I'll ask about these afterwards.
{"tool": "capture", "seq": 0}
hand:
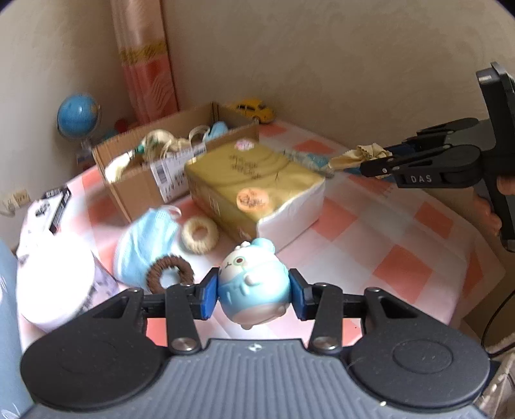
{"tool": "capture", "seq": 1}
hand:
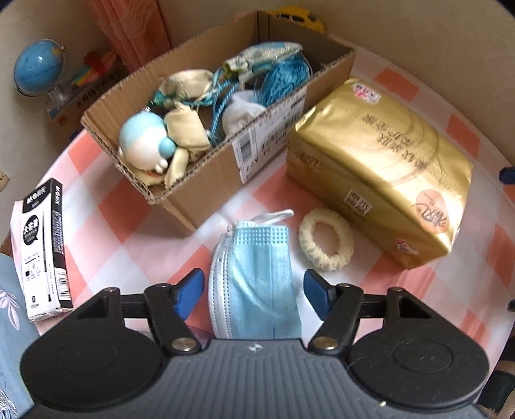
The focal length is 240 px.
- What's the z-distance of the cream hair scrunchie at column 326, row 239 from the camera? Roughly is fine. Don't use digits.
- eighteen centimetres
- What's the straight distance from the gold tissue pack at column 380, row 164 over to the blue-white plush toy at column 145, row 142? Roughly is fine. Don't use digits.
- seventeen centimetres
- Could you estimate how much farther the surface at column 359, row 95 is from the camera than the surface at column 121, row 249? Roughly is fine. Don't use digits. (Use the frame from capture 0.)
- ten centimetres
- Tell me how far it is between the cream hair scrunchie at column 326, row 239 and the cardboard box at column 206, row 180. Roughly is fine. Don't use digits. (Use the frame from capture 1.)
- ten centimetres
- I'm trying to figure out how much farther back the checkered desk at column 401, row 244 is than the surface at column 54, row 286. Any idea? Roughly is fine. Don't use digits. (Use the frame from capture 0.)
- nine centimetres
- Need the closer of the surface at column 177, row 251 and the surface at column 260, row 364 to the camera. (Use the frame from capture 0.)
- the surface at column 260, row 364
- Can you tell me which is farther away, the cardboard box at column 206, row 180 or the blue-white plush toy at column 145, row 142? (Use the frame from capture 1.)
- the blue-white plush toy
